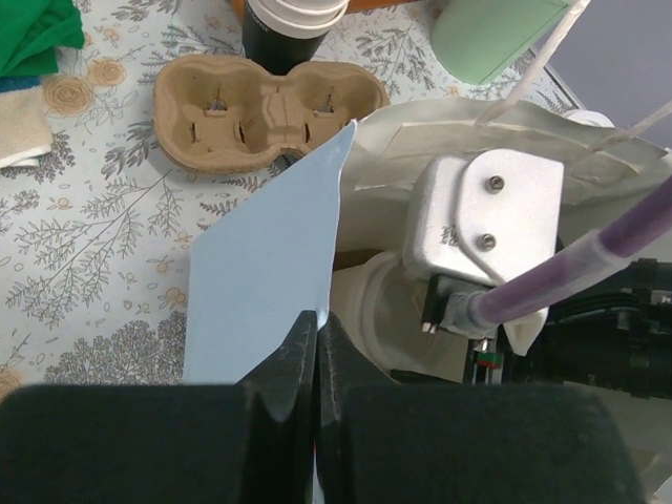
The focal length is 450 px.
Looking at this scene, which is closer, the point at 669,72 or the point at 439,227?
the point at 439,227

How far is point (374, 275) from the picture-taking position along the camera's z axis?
0.310 metres

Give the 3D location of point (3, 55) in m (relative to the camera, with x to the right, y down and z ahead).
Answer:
(-0.236, -0.140, 0.314)

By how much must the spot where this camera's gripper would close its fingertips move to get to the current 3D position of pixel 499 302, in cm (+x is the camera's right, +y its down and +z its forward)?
(5.2, -0.6, -1.9)

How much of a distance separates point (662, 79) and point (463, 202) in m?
0.631

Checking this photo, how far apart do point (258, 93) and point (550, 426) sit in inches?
16.35

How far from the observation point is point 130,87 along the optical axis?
41.4 cm

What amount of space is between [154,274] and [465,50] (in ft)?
1.365

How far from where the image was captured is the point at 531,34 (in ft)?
1.564

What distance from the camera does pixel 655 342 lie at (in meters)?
0.174

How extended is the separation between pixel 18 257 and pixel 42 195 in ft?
0.179

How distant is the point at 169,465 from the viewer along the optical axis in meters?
0.030

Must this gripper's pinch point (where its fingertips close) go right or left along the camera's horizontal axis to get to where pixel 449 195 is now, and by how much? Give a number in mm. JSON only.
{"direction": "right", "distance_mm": 42}

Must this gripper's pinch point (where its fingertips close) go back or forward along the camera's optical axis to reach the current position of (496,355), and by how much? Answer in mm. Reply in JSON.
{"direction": "forward", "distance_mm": 32}

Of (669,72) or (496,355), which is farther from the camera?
(669,72)

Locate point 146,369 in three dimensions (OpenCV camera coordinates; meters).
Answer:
(-0.154, 0.095, 0.362)

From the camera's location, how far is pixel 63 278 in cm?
35.7

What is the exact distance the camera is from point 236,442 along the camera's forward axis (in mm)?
33

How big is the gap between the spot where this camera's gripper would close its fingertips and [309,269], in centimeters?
1.6

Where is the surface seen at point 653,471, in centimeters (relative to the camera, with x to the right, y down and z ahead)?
(14.7, 10.1, 20.8)

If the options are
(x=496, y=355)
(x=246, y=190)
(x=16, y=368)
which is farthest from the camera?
(x=246, y=190)

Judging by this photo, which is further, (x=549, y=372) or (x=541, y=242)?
(x=549, y=372)

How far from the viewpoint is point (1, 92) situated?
338 mm

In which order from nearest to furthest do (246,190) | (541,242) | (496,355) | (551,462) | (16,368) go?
(551,462) < (541,242) < (496,355) < (16,368) < (246,190)

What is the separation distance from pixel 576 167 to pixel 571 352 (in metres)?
0.084

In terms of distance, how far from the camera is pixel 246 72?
0.400 meters

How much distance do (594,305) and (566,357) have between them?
2.5cm
